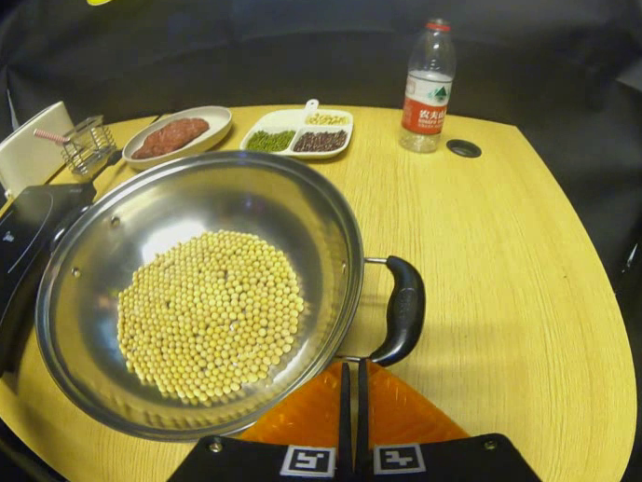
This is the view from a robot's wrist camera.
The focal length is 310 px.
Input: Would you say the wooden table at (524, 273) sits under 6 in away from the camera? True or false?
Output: False
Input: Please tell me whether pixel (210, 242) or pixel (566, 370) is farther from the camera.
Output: pixel (210, 242)
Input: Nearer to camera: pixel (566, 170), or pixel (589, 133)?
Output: pixel (589, 133)
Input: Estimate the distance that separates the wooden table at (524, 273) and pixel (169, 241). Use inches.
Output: 13.4
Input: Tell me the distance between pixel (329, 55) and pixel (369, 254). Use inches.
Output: 16.9
